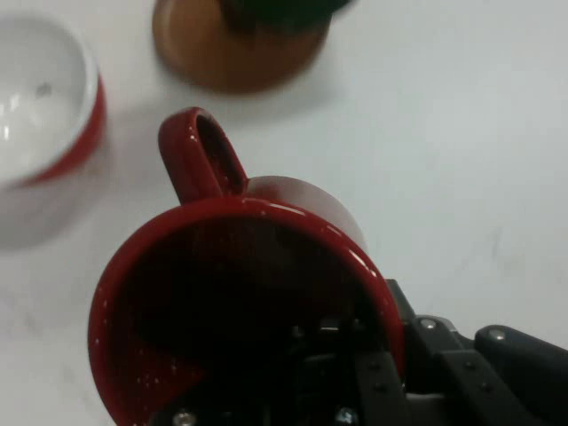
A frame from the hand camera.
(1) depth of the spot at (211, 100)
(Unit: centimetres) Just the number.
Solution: 43
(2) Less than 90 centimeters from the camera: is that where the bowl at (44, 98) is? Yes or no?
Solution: Yes
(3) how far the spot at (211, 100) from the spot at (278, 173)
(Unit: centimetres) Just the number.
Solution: 9
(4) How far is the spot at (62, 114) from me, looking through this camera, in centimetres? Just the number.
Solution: 43
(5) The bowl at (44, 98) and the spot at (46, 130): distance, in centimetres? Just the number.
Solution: 3
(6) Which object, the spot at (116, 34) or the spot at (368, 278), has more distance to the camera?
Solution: spot at (116, 34)
